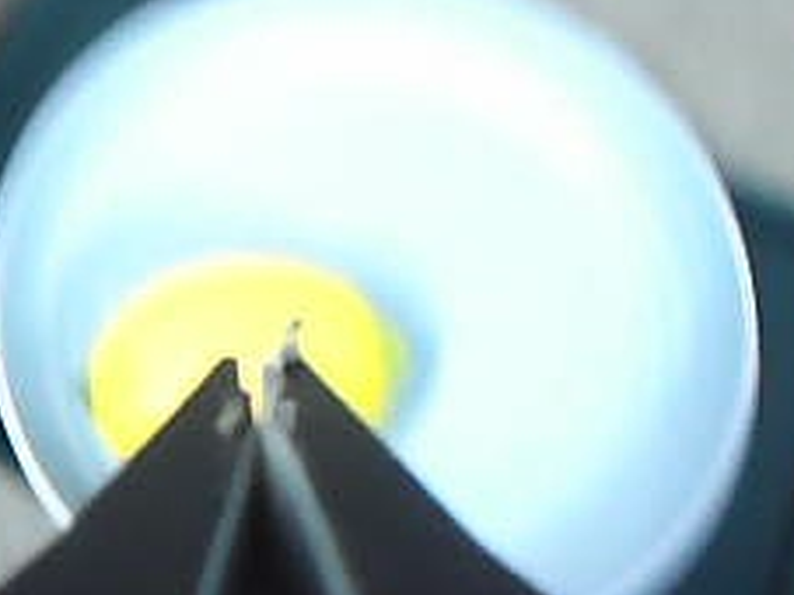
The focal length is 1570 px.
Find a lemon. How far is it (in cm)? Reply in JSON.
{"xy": [211, 309], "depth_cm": 37.3}
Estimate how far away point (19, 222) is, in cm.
41.5
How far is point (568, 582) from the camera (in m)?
0.384
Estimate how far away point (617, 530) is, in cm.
38.9
